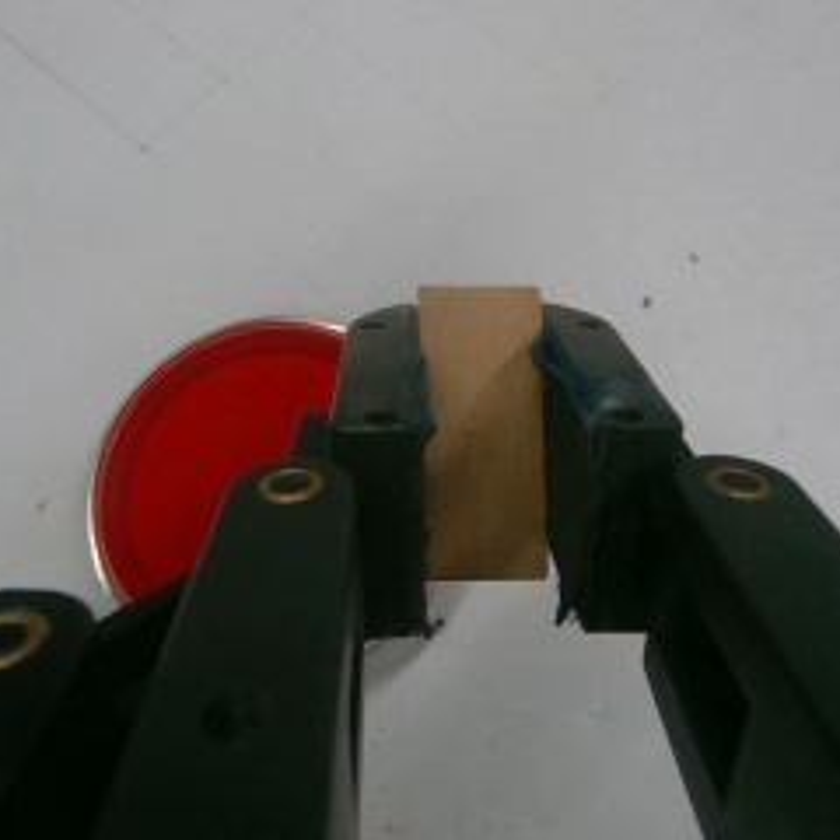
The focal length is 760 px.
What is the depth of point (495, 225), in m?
0.195
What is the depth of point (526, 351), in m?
0.106
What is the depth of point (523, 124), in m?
0.204
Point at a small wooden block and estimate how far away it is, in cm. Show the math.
Location: (477, 323)
Edge pixels: (480, 287), (486, 578)
Span in the image = sqrt((486 - 480)^2 + (578 - 287)^2) = 291 px
Real span ≈ 4.0 cm
Depth = focal length * real span / span in the image = 760 * 4.0 / 291 = 10.4 cm
